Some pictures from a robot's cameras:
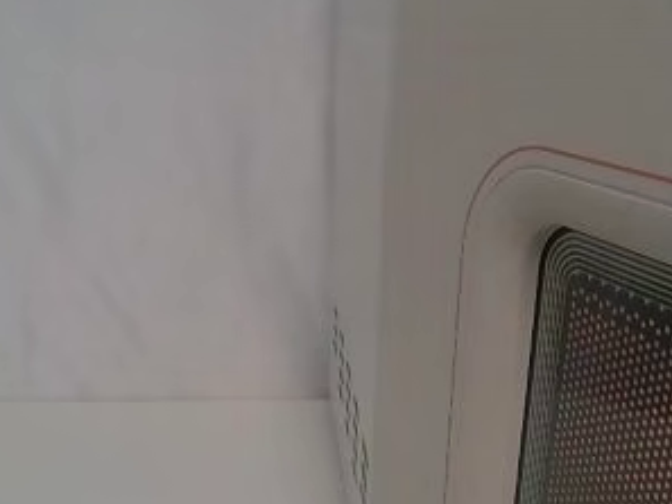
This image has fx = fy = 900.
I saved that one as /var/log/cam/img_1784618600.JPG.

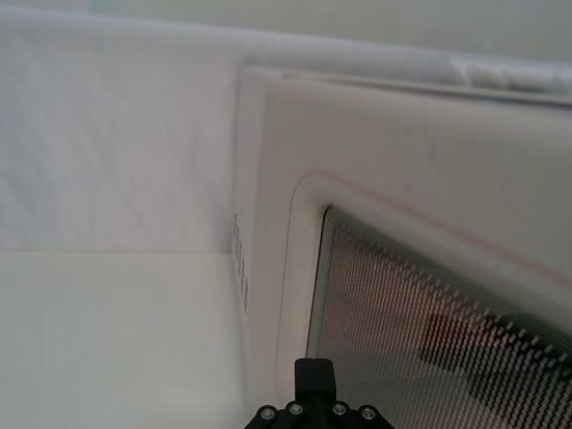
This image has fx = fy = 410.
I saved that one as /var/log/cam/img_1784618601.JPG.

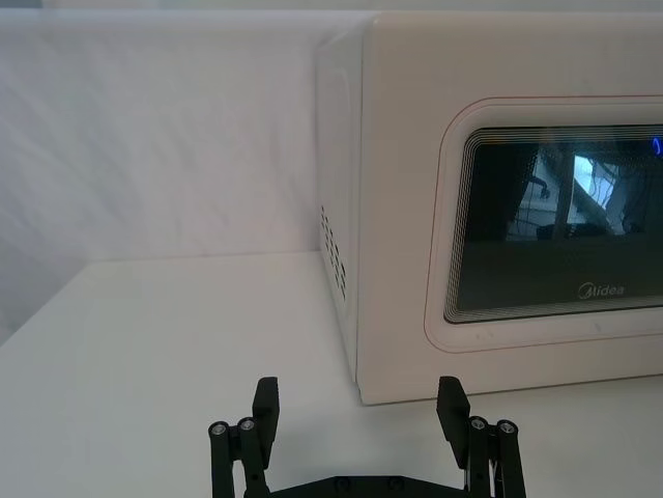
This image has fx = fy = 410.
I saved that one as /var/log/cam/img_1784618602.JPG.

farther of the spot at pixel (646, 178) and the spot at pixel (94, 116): the spot at pixel (94, 116)
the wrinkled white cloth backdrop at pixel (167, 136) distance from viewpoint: 486 mm
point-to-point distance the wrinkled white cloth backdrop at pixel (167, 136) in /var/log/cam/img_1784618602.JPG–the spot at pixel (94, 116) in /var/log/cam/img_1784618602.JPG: 81 mm
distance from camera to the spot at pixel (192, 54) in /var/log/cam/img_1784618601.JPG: 481 mm
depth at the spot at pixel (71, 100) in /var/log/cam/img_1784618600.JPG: 513 mm
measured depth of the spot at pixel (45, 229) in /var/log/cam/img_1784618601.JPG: 534 mm
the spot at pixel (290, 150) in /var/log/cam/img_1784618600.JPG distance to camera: 525 mm
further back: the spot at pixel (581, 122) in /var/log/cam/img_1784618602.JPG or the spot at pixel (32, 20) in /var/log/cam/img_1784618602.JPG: the spot at pixel (32, 20) in /var/log/cam/img_1784618602.JPG
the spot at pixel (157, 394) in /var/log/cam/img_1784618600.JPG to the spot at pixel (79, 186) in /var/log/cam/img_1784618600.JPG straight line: 135 mm
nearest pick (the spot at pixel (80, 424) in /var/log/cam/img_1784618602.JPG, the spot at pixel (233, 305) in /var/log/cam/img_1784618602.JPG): the spot at pixel (80, 424) in /var/log/cam/img_1784618602.JPG
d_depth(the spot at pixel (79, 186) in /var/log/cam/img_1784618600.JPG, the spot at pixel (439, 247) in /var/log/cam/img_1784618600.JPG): 304 mm
